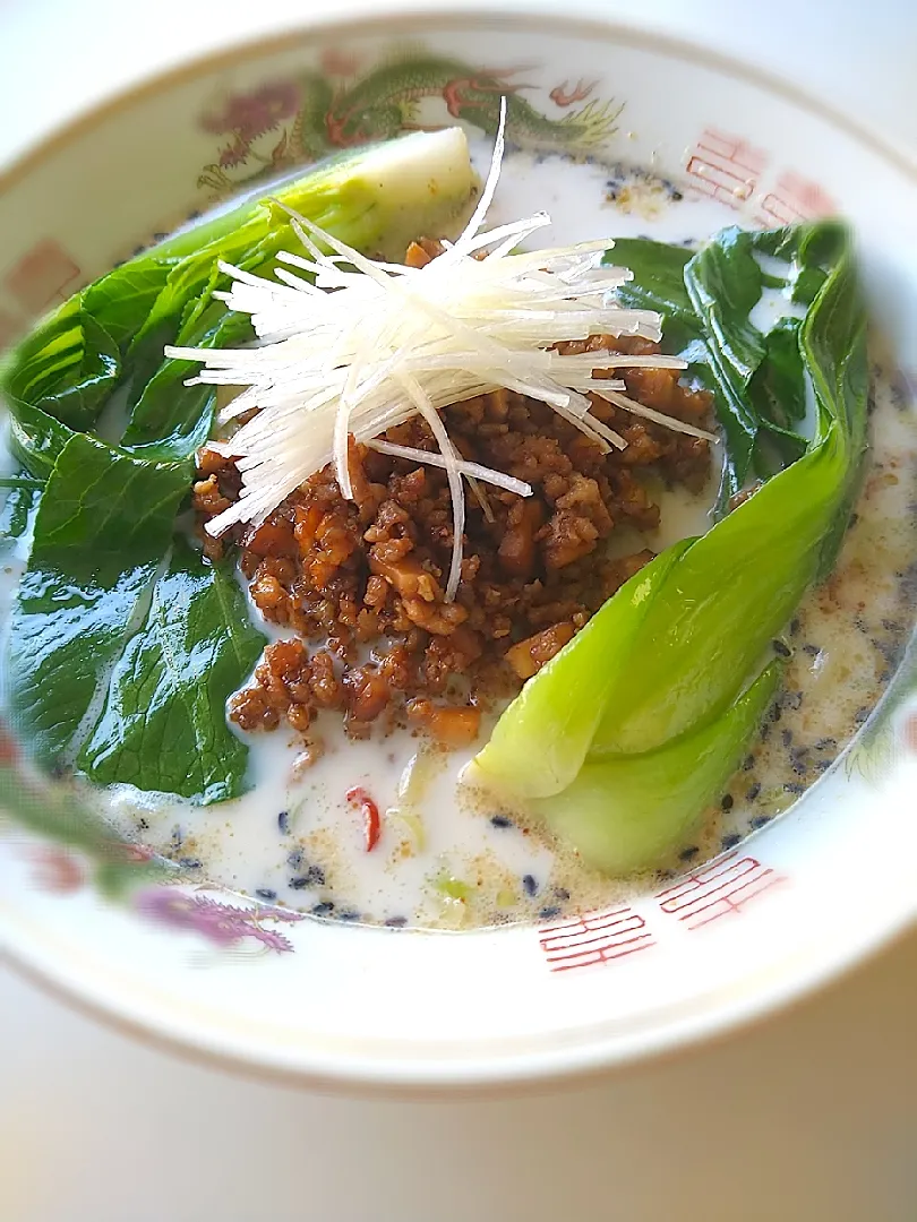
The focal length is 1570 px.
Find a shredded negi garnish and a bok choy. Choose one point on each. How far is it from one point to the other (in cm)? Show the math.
Shredded negi garnish: pixel (416, 355), depth ~ 28.7 cm
Bok choy: pixel (718, 584), depth ~ 28.4 cm
Difference in the image plane ~ 6.9 cm
Depth difference = 28.7 - 28.4 = 0.3 cm
Straight-line distance = sqrt(difference in the image plane**2 + depth difference**2) = sqrt(6.9**2 + 0.3**2) = 6.9 cm
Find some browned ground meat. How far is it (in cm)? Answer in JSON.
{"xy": [411, 541], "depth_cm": 29.0}
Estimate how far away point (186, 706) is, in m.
0.29
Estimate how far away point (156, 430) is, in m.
0.32
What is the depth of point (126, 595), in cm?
30.5
